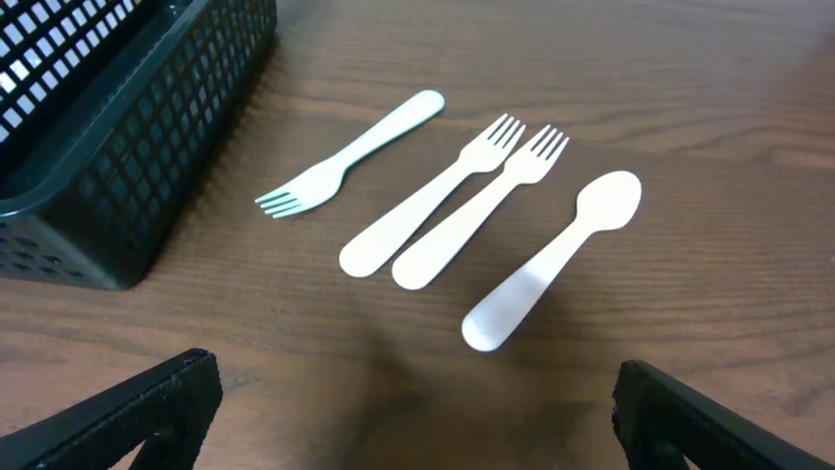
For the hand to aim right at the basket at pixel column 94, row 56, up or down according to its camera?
Up, in the camera frame.
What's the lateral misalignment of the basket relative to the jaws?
About 0.224m left.
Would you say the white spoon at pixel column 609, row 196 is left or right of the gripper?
Right for the white spoon at pixel column 609, row 196.
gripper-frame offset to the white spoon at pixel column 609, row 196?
Go 0.127m right, 0.021m down and 0.190m forward.
